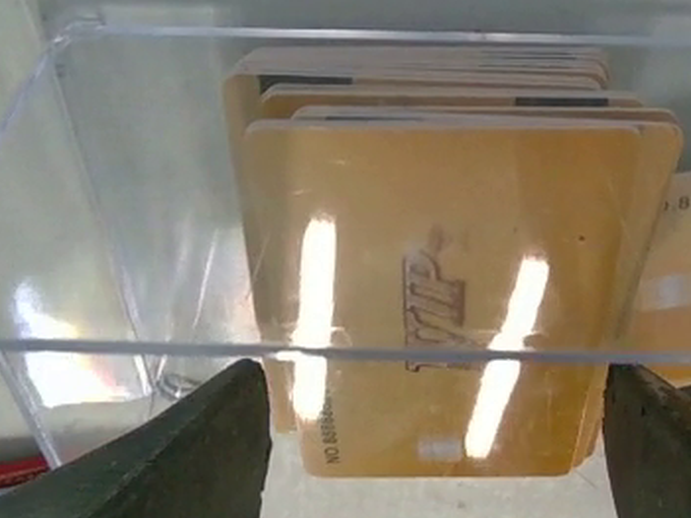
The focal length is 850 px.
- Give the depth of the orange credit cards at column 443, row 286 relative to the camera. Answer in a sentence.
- It's 12.9 centimeters away.
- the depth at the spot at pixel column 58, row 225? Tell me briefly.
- 15.9 centimeters from the camera.
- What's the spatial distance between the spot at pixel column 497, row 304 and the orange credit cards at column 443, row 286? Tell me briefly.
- About 0.9 centimeters apart.
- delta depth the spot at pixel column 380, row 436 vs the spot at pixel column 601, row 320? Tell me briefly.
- 2.3 centimeters more distance.
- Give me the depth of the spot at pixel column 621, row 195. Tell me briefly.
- Somewhere near 11.6 centimeters.
